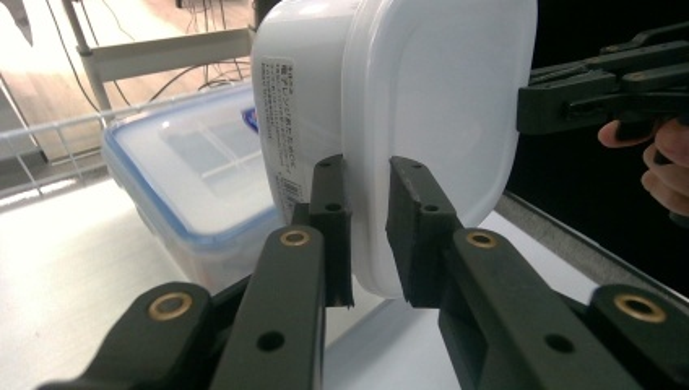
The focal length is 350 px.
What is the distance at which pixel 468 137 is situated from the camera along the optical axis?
0.182 m

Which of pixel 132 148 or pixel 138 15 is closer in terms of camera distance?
pixel 132 148

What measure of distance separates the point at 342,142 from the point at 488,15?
90 mm

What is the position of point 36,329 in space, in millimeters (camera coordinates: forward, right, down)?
(367, -323, 140)

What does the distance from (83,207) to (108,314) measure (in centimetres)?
19.0

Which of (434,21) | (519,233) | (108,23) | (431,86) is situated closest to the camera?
(434,21)

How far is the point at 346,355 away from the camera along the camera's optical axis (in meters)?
0.397

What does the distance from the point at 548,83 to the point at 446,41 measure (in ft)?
0.234

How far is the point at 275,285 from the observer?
6.2 cm

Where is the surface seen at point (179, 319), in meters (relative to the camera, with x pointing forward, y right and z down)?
(0.057, -0.027, 0.020)

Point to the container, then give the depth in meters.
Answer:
[439,104], 0.162 meters

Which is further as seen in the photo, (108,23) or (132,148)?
(108,23)

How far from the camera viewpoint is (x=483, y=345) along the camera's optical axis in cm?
6.6

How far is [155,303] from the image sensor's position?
0.198ft

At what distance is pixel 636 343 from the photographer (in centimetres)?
5.3

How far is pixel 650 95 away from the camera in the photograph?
159mm

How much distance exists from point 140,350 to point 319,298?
0.090 ft

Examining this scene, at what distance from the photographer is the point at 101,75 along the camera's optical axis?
143.8 centimetres

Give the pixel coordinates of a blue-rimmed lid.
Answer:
[187,171]
